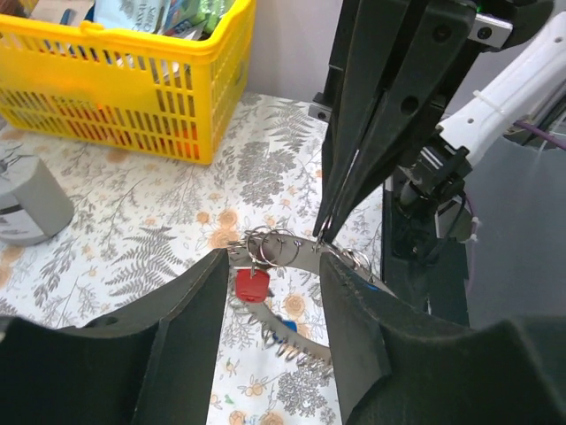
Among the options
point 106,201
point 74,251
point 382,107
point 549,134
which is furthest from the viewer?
point 549,134

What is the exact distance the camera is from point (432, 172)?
462mm

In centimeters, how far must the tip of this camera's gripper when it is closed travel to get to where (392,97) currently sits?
9.8

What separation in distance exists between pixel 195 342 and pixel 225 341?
368 millimetres

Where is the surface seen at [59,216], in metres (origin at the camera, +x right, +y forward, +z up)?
(-0.316, 0.501, -0.001)

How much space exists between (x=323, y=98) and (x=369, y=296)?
172mm

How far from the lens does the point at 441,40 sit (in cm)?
15.5

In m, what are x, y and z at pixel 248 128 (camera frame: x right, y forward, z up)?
(-0.053, 0.675, 0.169)

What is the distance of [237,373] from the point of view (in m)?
0.416

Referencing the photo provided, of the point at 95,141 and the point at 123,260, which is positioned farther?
the point at 95,141

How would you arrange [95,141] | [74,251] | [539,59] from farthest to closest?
[95,141] → [74,251] → [539,59]

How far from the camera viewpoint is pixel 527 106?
430 mm

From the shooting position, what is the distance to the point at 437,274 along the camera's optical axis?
51.1 cm

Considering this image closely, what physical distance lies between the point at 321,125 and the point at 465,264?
14.38 inches

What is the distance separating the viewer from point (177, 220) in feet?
1.771

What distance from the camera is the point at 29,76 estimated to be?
0.495m

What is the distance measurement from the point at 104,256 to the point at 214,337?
43.5 cm

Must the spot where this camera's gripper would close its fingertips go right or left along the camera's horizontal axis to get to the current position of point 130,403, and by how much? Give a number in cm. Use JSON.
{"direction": "left", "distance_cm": 2.4}

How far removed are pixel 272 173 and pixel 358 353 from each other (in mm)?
540

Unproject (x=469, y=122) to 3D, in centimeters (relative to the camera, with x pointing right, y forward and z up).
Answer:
(25.0, 44.6, 12.0)

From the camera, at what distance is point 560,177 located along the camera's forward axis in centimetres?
65.0

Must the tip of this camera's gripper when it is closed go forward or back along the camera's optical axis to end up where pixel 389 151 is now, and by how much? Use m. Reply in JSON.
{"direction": "forward", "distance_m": 0.046}

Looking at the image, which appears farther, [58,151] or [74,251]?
[58,151]

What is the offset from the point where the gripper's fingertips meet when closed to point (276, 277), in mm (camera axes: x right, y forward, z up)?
(2, 344, -70)

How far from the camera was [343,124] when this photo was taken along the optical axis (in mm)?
179

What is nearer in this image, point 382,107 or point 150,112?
point 382,107

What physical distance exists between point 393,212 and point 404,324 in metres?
0.519
